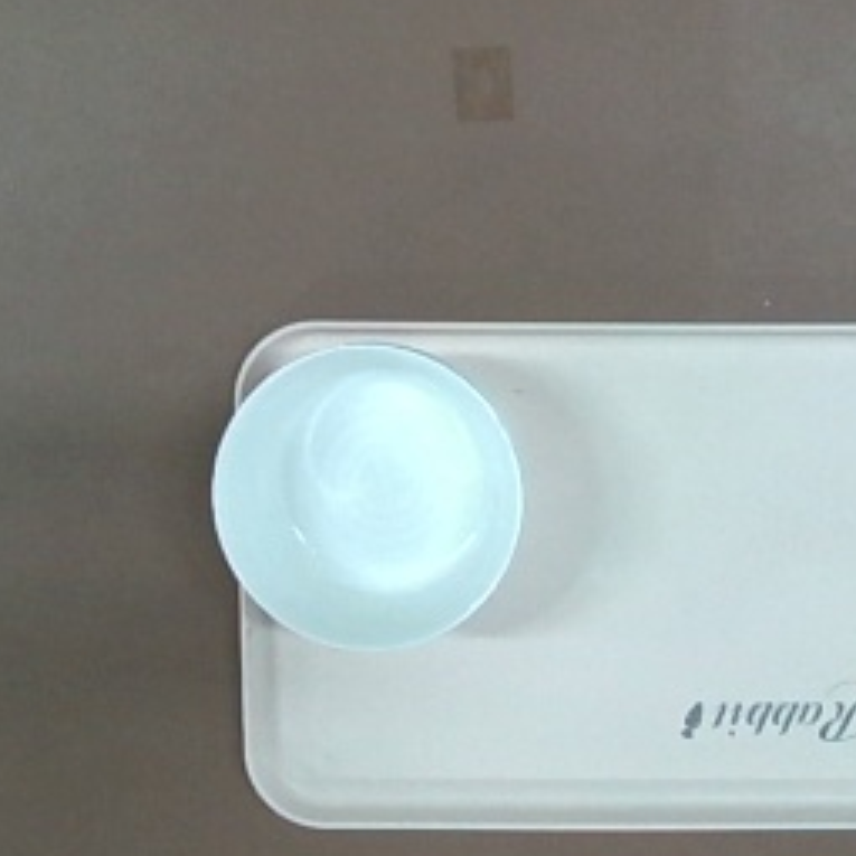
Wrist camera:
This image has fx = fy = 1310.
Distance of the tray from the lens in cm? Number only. 56.1
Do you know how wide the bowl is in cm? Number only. 11.9
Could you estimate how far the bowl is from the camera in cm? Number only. 54.1
